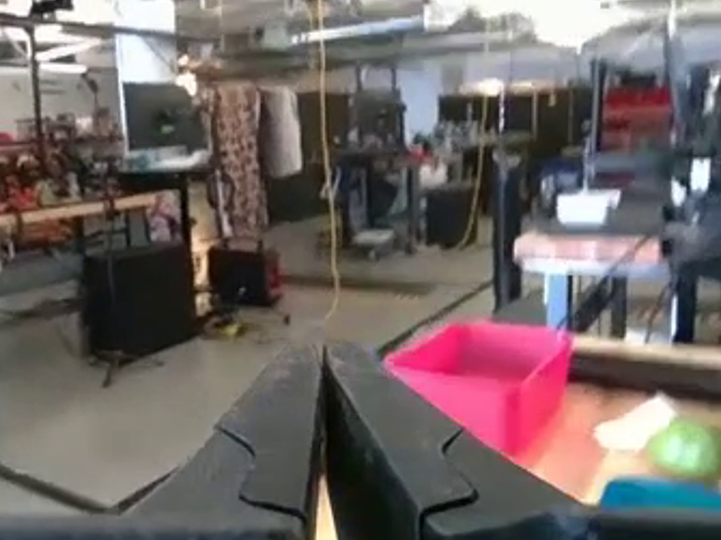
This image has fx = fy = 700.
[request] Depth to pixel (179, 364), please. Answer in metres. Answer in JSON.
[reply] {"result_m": 3.70}
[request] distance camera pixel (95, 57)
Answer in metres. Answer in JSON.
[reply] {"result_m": 5.07}
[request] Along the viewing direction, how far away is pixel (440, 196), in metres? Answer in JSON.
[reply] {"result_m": 5.72}
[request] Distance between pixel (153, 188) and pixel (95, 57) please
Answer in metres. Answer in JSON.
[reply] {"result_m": 1.56}
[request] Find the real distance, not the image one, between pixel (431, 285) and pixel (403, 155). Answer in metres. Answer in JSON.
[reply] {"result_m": 1.09}
